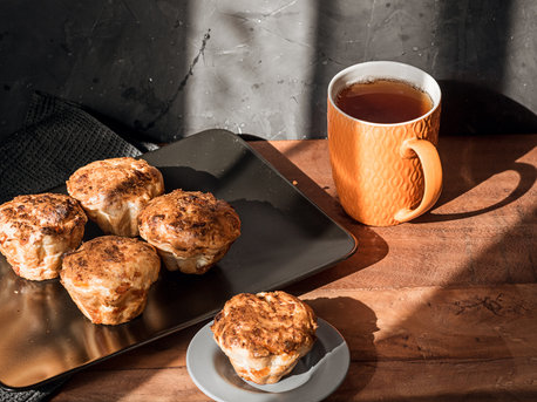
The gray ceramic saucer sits 78.6 centimeters from the camera.
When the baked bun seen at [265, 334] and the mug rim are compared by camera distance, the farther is the mug rim.
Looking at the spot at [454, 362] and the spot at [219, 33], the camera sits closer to the spot at [454, 362].
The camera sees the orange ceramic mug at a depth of 90.7 centimeters.
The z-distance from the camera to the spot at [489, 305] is 87.6 centimeters.
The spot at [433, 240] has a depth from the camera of 93.9 centimeters.
